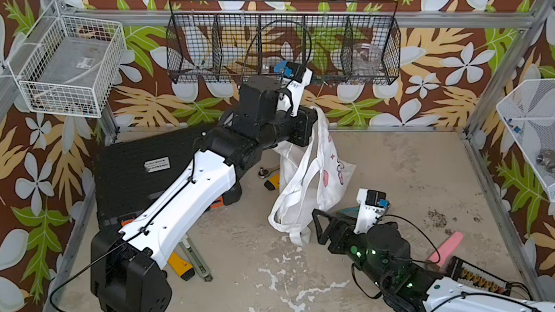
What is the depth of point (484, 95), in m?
1.160
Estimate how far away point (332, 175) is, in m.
0.853
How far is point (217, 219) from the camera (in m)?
1.021
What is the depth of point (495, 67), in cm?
109.6
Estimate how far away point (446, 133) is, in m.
1.263
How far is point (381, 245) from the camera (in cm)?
62.5
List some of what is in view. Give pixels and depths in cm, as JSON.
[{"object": "black wire basket", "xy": [331, 42], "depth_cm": 99.3}]
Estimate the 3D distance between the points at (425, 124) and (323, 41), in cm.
51.8
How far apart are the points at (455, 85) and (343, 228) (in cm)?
69.2
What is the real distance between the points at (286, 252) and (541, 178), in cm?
57.4
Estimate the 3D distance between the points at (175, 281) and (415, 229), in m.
0.565
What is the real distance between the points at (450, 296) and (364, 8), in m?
0.710
